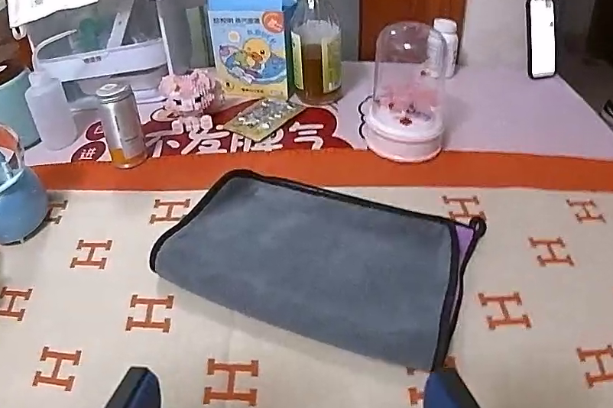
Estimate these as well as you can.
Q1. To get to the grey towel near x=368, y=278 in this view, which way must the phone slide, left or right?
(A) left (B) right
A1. (A)

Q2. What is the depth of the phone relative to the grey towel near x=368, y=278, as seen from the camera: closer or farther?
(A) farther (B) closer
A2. (A)

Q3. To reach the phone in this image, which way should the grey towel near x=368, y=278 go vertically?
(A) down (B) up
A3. (B)

